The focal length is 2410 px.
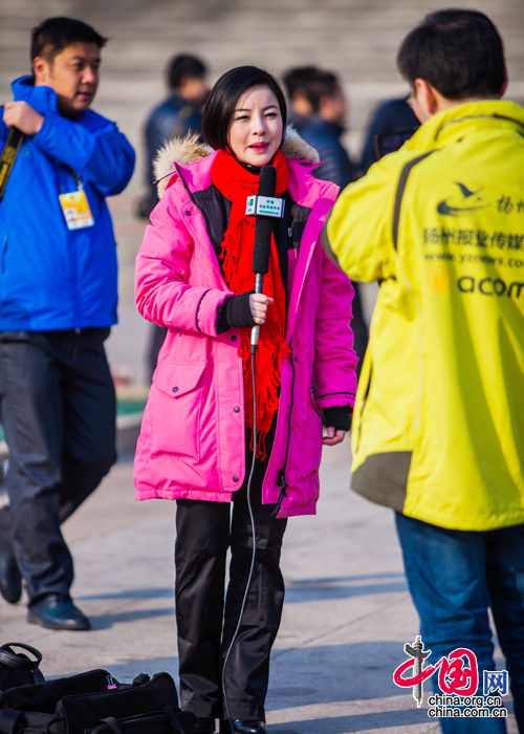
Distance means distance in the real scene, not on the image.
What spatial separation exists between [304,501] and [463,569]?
5.85 ft

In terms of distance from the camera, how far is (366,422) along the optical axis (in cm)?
597

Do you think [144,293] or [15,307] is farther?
[15,307]

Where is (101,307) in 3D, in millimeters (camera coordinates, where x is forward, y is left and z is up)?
(10047, 672, 247)

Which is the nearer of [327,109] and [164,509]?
[164,509]

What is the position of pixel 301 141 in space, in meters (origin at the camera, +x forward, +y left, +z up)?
(7.89, -0.13, 0.74)

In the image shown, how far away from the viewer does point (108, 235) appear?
1022 centimetres

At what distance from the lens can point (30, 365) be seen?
9797 millimetres

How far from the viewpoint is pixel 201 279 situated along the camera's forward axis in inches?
291

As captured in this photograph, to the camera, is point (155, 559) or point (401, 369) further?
point (155, 559)

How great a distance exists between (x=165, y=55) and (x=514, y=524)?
151 ft

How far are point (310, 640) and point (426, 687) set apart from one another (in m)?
1.26

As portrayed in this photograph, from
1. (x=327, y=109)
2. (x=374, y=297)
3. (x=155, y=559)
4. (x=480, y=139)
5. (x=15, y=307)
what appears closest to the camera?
(x=480, y=139)

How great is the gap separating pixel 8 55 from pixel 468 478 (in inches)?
1841

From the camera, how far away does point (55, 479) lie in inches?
390

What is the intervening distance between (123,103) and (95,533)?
35255 mm

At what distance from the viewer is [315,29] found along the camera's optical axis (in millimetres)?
51750

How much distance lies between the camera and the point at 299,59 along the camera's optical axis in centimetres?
4931

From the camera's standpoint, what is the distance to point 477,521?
5.60 metres

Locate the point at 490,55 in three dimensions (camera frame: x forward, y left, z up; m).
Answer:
(5.77, -0.55, 0.75)

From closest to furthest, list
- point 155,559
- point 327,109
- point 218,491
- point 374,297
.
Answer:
point 218,491 → point 155,559 → point 327,109 → point 374,297

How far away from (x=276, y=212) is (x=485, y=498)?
1665 mm

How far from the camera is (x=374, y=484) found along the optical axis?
5840mm
